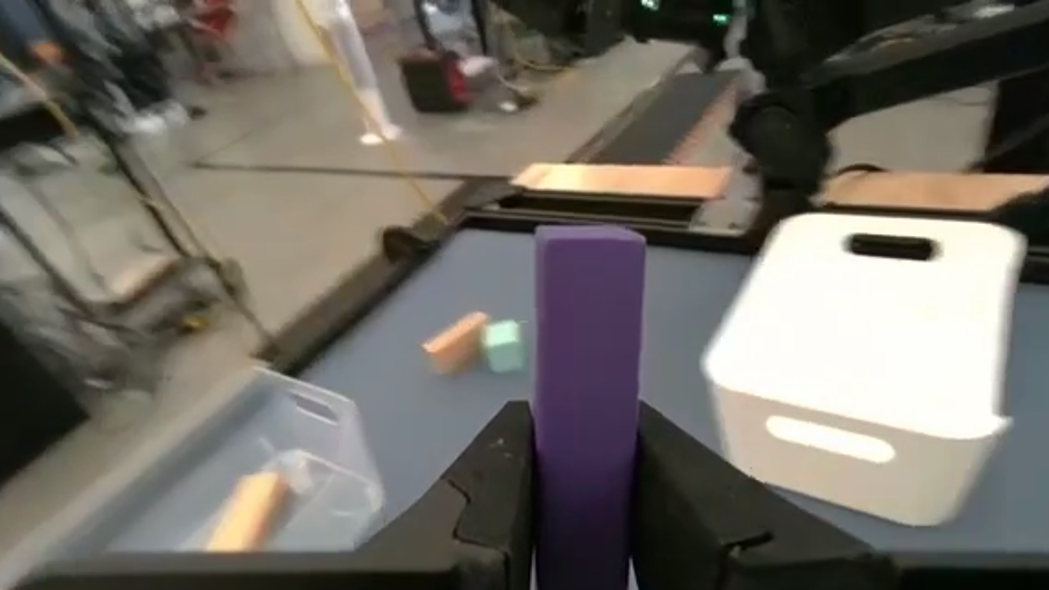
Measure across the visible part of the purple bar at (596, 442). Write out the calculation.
Physical size ≈ 1.5 cm
Endpoints: (535, 441), (635, 444)
Size in pixels = √((635 − 535)² + (444 − 441)²) = 100 px
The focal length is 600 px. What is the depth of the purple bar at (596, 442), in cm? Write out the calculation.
Depth = focal length × physical size ÷ size in pixels = 600 × 1.5 ÷ 100 = 9.0 cm
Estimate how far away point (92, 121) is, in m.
2.206
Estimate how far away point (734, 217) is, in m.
0.556
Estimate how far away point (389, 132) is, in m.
3.918
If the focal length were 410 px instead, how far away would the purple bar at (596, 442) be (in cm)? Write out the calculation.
Depth = focal length × physical size ÷ size in pixels = 410 × 1.5 ÷ 100 = 6.2 cm
